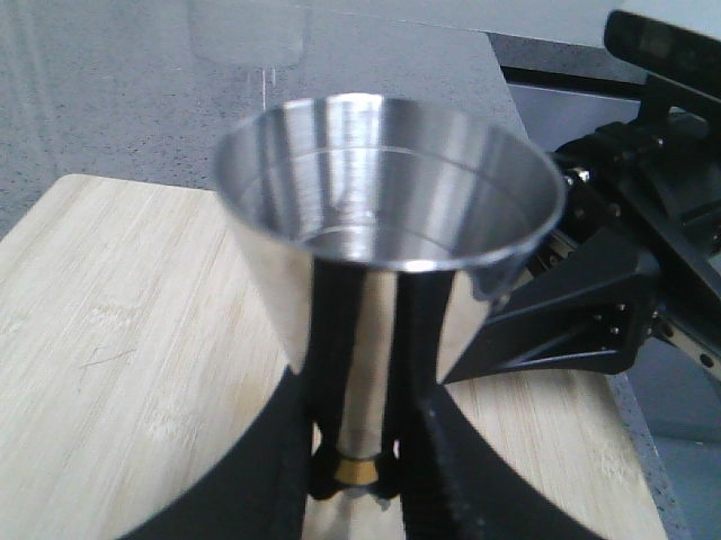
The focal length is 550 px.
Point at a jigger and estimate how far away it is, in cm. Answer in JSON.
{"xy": [391, 216], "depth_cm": 11.2}
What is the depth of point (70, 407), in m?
0.196
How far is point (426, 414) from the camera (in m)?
0.088
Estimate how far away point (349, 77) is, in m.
0.523
